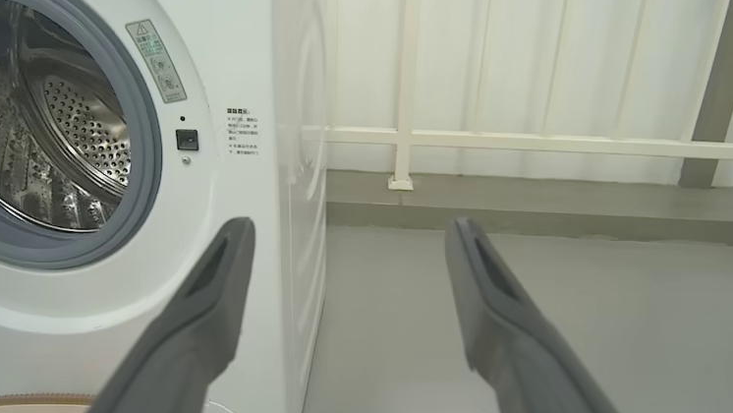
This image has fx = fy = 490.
Prompt: Distance from camera to the spot at pixel column 178, row 194: does it exceed 0.4 metres?
Response: yes

Prompt: Who's closer to the camera, the spot at pixel column 365, row 376 or the spot at pixel column 472, row 108? Use a full sentence.
Response: Between the spot at pixel column 365, row 376 and the spot at pixel column 472, row 108, the one more in the foreground is the spot at pixel column 365, row 376.

Prompt: camera to the spot at pixel column 628, row 115 distance pls
Use a full sentence.
Response: From where the picture was taken, the spot at pixel column 628, row 115 is about 1.4 metres away.

Prompt: What's the depth to the spot at pixel column 420, row 163? Use a full sentence.
Response: The spot at pixel column 420, row 163 appears at a camera distance of 1.6 metres.

Prompt: What's the length of the vector from the spot at pixel column 628, row 115 to the spot at pixel column 178, row 194? Use a full sentence.
Response: In the real scene, the spot at pixel column 628, row 115 and the spot at pixel column 178, row 194 are separated by 1.3 metres, point to point.

Prompt: Give an estimate of the distance between the spot at pixel column 472, row 108 and the spot at pixel column 365, row 376. Use a full sentence.
Response: A string stretched from the spot at pixel column 472, row 108 to the spot at pixel column 365, row 376 would measure 0.9 metres.

